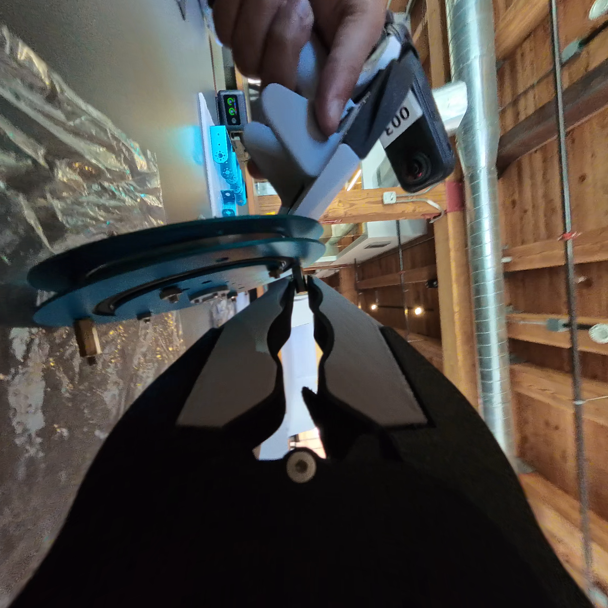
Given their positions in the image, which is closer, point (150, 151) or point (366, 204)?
point (150, 151)

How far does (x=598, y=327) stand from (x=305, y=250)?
252.5 centimetres

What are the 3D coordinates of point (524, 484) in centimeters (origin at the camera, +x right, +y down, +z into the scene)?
(227.9, 186.7, 263.5)

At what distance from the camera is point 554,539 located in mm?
2569

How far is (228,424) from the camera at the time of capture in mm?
63

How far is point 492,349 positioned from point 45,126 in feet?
10.071

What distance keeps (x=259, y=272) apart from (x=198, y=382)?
0.060m

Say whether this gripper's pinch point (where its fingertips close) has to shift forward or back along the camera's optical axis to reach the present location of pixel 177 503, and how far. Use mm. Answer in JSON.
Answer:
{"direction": "back", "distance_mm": 106}

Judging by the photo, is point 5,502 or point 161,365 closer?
point 5,502

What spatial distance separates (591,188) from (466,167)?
95.1cm

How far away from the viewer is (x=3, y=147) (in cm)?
9.3

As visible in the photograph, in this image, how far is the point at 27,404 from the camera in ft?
0.302

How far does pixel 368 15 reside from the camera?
13.2 centimetres

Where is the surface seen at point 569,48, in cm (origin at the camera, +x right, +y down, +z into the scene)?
(212.7, -204.5, 204.3)

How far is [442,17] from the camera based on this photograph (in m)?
2.904

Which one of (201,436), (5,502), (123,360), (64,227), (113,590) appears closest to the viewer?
(113,590)

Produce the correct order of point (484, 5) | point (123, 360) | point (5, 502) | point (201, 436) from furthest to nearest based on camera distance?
point (484, 5) → point (123, 360) → point (5, 502) → point (201, 436)

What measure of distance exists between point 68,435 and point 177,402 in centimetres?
8.2

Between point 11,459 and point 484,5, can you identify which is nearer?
point 11,459

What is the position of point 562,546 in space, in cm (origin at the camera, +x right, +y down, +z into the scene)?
(254.1, 238.3, 251.0)

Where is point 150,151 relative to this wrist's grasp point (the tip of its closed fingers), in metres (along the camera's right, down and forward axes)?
(-0.125, -0.110, 0.058)

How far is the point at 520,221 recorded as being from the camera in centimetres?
271.0

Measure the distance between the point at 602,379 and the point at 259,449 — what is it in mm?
3090

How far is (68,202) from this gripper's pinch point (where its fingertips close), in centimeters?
11.9

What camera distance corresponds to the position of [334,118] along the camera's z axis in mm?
133

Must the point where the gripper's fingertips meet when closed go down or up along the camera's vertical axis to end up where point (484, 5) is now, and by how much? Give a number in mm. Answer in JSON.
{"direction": "up", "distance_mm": 2650}

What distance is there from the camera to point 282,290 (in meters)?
0.118
